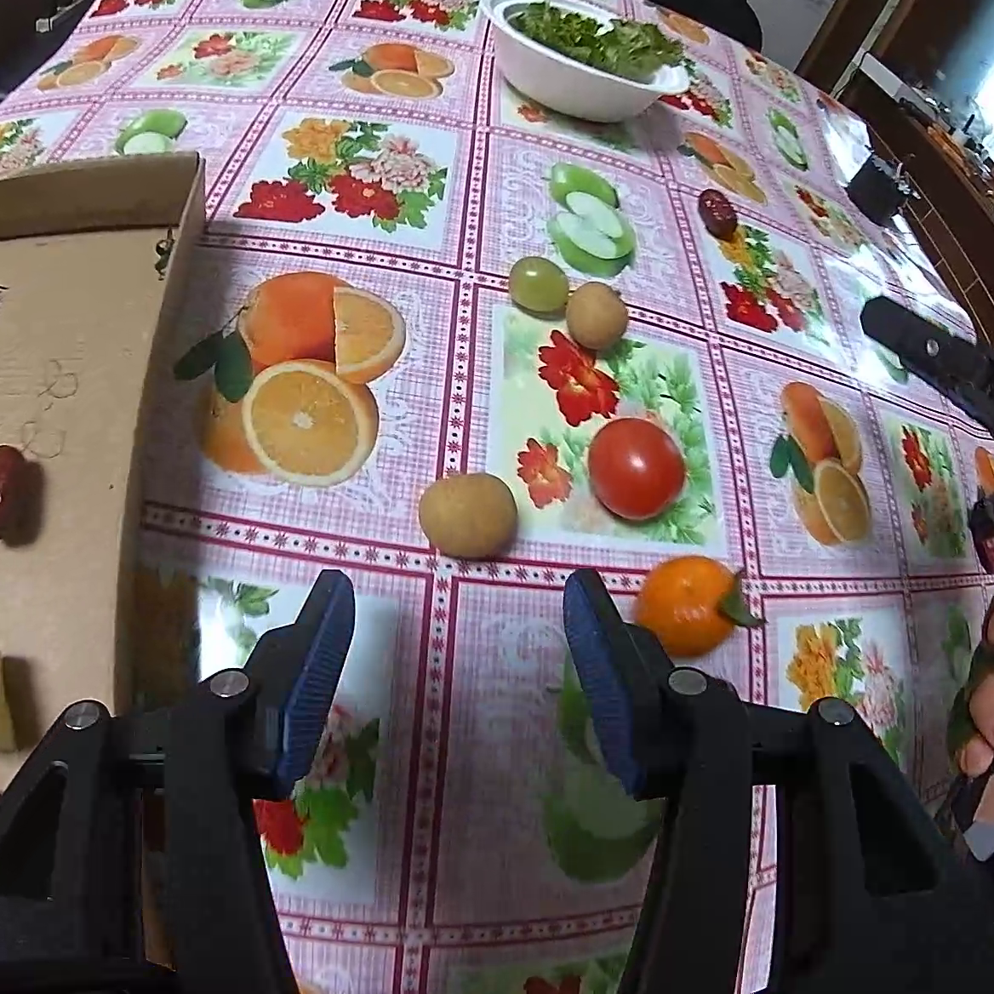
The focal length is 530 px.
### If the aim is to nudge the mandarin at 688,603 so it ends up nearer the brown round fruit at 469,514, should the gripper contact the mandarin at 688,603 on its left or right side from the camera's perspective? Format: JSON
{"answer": "right"}

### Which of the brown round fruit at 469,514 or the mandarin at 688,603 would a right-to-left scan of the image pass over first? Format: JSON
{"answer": "the mandarin"}

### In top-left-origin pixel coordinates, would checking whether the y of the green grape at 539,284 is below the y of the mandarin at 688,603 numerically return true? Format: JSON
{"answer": "yes"}

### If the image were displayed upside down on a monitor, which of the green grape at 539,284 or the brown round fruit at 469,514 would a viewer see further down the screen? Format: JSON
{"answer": "the green grape"}

